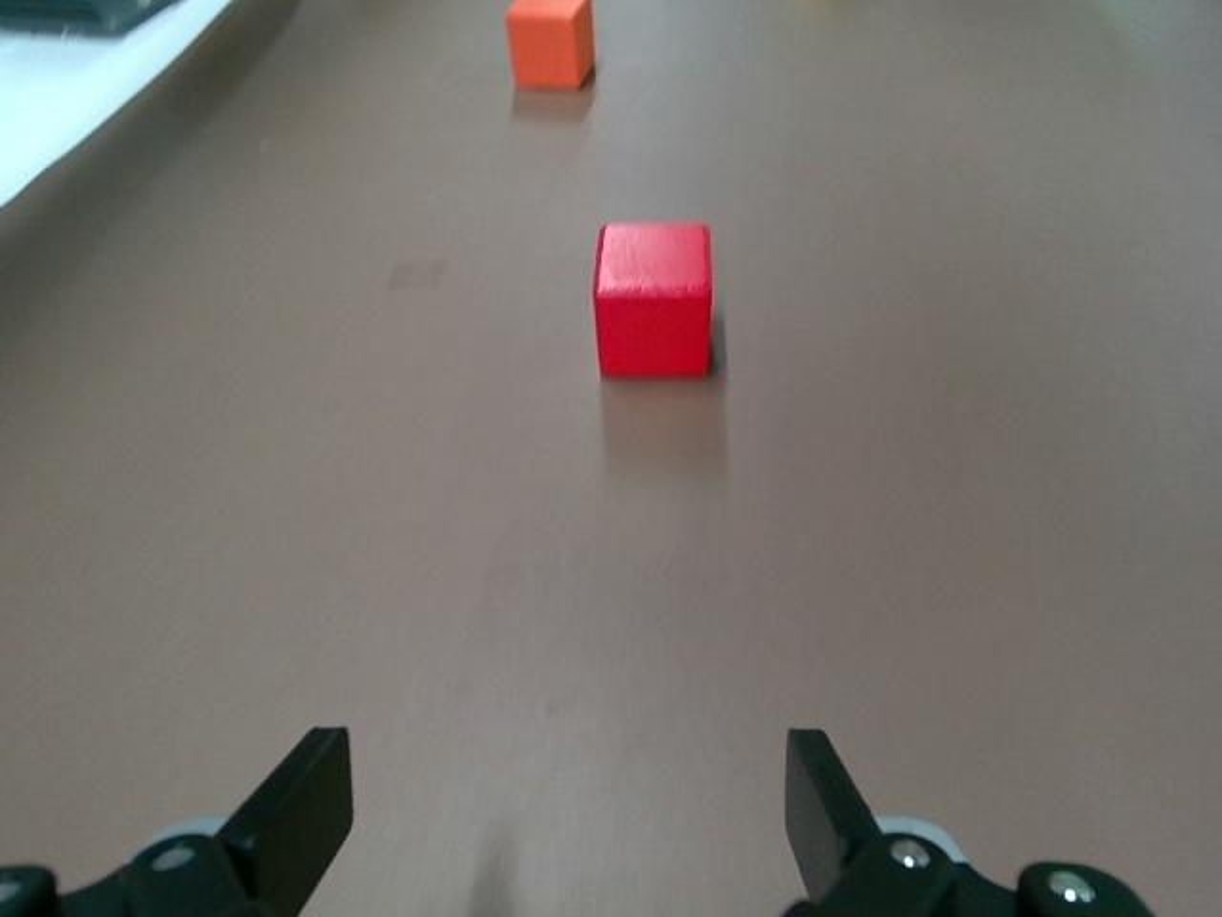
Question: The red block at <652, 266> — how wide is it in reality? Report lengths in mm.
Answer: 47 millimeters wide.

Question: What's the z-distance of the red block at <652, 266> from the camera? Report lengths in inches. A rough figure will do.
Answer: I'd estimate 12 inches.

